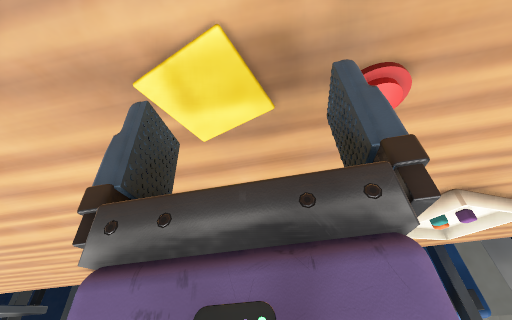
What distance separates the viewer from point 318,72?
150 mm

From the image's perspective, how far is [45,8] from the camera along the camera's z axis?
110 mm

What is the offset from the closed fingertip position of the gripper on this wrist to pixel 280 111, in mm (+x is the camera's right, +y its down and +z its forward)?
(26, -9, 48)

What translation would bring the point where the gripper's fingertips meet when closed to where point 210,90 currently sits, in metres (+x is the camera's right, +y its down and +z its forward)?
(-0.024, -0.018, 0.023)

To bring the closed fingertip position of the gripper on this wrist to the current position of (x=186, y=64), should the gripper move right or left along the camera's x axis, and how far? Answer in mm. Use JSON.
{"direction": "left", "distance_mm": 35}

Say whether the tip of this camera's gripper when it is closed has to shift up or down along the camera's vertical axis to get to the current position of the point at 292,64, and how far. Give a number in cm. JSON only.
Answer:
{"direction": "up", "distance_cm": 3.2}

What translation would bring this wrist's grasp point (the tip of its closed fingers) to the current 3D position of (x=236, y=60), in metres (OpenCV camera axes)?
(-0.005, -0.031, 0.006)

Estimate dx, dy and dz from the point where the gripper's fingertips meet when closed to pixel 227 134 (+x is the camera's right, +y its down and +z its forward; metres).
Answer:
(-0.018, 0.007, 0.066)

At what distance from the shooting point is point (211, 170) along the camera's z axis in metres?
0.238

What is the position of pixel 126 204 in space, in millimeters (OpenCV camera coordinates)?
(-43, 15, 74)

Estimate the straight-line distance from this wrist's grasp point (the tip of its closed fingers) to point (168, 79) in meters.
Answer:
0.055

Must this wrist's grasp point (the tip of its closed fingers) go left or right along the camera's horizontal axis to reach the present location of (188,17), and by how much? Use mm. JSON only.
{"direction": "left", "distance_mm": 29}

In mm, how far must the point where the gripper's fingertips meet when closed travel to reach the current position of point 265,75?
37

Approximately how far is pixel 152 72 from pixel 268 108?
0.080m

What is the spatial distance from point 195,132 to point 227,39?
0.081 metres

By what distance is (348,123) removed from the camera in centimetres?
9.6

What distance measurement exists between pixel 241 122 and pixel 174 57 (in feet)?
0.217

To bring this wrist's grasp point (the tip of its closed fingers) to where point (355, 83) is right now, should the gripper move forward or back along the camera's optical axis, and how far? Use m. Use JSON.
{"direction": "back", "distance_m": 0.033}

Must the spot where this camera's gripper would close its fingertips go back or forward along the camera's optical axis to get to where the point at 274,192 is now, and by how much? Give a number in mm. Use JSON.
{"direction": "back", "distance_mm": 61}

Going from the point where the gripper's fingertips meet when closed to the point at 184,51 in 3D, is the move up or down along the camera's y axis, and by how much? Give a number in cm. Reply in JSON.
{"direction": "up", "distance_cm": 3.3}
